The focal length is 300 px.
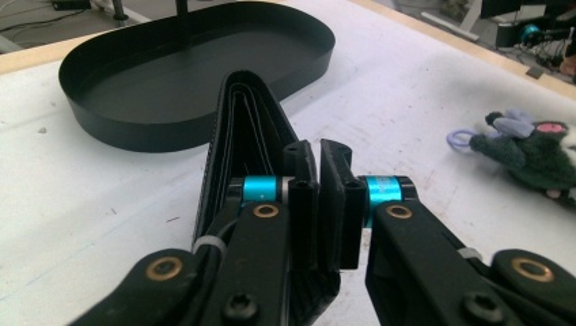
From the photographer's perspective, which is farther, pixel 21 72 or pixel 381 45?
pixel 381 45

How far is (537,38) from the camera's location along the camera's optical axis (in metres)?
0.333

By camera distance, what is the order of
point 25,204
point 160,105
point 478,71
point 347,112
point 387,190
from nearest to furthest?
point 387,190 < point 25,204 < point 160,105 < point 347,112 < point 478,71

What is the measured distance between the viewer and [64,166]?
211mm

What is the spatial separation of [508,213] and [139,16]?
1.819 meters

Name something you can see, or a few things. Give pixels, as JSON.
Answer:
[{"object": "wallet", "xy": [239, 139]}]

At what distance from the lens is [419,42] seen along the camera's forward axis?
18.21 inches

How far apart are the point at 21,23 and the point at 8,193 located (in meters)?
1.840

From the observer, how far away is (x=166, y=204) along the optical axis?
0.203m

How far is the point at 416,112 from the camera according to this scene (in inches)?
12.90

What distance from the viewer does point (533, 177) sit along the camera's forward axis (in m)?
0.255

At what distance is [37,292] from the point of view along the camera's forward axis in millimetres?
156

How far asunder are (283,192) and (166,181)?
0.517 feet

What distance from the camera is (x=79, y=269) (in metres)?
0.166

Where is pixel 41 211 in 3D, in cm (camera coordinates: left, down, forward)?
(15.7, 3.1, 18.6)

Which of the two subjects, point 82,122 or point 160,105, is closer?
point 82,122

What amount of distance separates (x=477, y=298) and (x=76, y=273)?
195 millimetres

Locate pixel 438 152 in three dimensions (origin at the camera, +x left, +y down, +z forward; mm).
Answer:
(-146, -10, 286)
